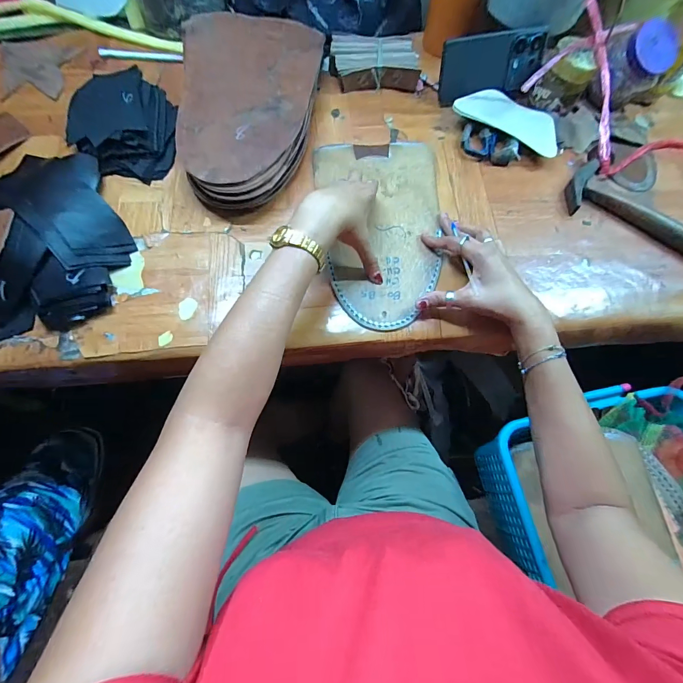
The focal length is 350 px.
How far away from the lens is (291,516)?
51.3 centimetres

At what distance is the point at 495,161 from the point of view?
1.693 ft

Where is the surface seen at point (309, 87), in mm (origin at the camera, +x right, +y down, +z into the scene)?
(-46, -357, 493)

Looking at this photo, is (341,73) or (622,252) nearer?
(622,252)

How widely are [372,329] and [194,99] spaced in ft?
1.286

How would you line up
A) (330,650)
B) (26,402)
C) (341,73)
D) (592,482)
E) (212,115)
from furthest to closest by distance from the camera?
(26,402), (341,73), (212,115), (592,482), (330,650)

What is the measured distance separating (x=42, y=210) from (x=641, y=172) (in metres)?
0.836

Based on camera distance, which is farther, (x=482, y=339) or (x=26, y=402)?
(x=26, y=402)

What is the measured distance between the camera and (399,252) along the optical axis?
45.6 cm

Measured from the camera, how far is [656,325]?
1.460 feet

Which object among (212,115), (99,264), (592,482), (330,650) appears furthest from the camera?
(212,115)

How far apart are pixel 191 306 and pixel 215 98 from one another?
29.3 cm

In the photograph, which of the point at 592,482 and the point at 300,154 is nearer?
the point at 592,482

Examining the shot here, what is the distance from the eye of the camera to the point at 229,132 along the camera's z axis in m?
0.461

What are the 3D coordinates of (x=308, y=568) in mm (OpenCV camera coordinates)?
(-25, 171, 264)

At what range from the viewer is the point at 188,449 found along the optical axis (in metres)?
0.263

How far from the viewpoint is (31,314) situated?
404 millimetres

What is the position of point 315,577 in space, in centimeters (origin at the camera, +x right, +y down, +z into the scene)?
(-1.9, 17.1, 25.4)

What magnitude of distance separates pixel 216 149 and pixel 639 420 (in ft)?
2.300

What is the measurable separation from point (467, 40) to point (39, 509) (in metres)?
0.978

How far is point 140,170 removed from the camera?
0.483 metres

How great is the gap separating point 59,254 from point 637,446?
31.04 inches

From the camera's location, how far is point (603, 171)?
0.508 meters
